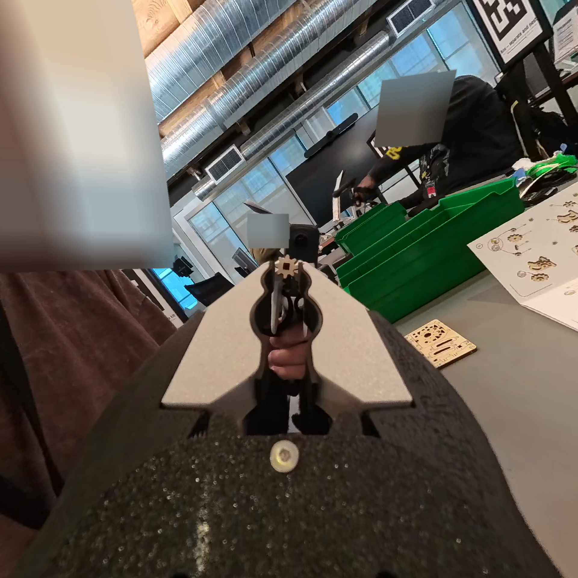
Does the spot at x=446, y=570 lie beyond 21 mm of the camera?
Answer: Yes.
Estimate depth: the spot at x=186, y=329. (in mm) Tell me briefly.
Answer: I'd estimate 86 mm.
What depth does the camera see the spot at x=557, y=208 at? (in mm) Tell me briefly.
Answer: It's 272 mm away.
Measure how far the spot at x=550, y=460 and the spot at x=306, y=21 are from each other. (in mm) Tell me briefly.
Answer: It's about 4035 mm.
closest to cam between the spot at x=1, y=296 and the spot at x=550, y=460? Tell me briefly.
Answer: The spot at x=550, y=460 is closer.
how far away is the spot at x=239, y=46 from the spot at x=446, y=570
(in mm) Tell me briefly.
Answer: approx 3507 mm
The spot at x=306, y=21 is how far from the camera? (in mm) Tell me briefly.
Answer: The spot at x=306, y=21 sits about 2724 mm away.
